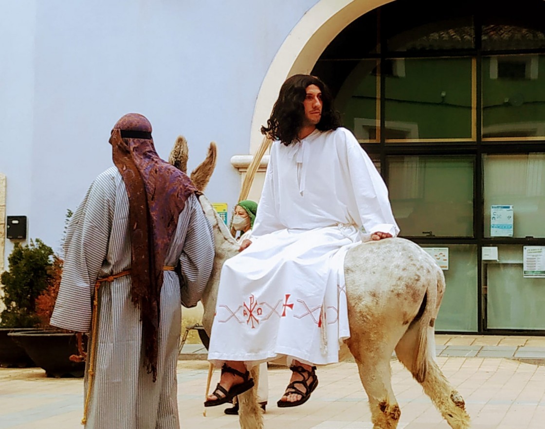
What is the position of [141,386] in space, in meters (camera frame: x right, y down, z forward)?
(-0.71, 0.93, 5.14)

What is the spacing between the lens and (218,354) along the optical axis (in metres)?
5.53

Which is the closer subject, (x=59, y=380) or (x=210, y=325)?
(x=210, y=325)

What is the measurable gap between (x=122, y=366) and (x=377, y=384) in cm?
142

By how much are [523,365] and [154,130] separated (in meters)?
5.43

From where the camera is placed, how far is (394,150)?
13.9m

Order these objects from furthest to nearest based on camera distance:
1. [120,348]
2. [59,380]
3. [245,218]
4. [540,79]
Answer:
1. [540,79]
2. [59,380]
3. [245,218]
4. [120,348]

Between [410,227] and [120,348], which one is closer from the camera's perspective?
[120,348]

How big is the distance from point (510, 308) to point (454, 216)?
5.00 ft

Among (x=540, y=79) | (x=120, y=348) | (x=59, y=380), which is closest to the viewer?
(x=120, y=348)

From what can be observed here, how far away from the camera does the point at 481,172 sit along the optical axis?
44.6ft

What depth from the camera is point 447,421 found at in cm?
566

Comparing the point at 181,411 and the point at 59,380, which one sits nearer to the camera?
the point at 181,411

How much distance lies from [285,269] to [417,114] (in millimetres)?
8914

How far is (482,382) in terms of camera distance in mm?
9750

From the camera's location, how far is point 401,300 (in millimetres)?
5281

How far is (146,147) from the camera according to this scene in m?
5.31

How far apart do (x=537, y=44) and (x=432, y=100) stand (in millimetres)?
1672

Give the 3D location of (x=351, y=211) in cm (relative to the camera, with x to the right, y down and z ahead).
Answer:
(49, -2, 584)

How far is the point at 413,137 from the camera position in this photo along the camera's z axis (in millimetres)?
13891

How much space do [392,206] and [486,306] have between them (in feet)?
6.47

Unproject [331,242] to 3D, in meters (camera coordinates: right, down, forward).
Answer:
(0.35, 0.17, 5.61)

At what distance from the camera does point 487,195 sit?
1363 centimetres
